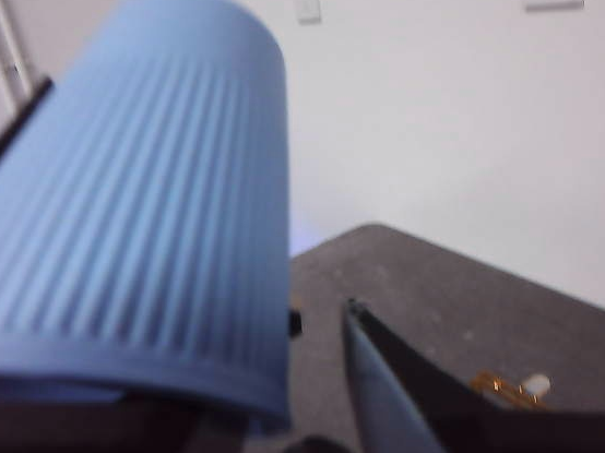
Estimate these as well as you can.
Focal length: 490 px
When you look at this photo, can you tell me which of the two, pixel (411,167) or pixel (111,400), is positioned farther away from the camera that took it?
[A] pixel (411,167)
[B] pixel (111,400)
[A]
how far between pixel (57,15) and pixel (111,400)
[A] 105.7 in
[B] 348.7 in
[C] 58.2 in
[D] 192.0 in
[C]
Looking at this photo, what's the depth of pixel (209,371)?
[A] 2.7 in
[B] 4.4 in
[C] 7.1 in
[A]
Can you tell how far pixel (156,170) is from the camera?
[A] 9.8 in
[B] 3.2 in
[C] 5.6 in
[B]
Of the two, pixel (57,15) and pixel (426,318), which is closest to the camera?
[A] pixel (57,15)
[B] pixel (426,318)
[B]
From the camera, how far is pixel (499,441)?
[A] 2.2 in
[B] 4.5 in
[A]
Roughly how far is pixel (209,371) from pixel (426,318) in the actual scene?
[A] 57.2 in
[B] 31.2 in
[B]
